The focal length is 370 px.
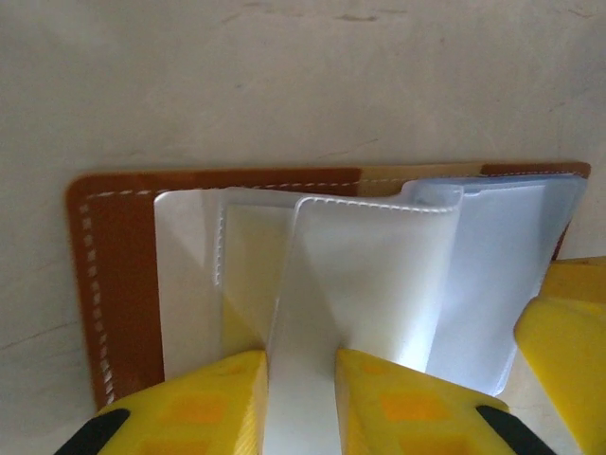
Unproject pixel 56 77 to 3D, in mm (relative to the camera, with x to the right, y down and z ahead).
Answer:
(-36, -23, 55)

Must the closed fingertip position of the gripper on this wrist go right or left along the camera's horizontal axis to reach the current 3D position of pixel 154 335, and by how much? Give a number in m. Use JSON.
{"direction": "left", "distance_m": 0.031}

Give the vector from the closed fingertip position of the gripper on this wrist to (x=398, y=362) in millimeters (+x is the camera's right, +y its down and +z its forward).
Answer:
(28, 4, 15)

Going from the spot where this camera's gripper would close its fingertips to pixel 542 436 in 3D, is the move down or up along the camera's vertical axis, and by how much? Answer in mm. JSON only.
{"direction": "down", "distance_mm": 107}

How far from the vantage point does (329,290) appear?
3.43 inches

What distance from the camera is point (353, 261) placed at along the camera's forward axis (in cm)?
8.6

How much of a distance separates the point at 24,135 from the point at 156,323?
1.67 inches

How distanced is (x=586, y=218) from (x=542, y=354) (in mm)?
85

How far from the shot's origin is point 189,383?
7.2 centimetres

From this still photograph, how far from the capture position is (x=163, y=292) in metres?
0.076

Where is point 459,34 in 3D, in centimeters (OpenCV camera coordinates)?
(3.7, -4.5, 8.5)

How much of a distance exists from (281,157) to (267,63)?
0.060 feet

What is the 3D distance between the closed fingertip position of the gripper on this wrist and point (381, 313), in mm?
25

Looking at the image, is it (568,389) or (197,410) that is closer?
(197,410)

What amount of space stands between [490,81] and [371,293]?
0.063 m

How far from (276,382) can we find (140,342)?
0.036m

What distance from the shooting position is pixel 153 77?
0.061 meters

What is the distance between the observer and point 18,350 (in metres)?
0.069

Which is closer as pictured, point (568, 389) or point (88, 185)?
point (88, 185)

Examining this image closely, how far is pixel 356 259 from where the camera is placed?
0.086 m

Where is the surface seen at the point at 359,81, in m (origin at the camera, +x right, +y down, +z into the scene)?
(0.013, -0.031, 0.078)

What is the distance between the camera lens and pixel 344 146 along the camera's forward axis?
0.083m

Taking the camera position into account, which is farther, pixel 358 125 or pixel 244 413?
pixel 358 125

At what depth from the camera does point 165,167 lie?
2.66 inches

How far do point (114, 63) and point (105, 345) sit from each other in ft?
0.177
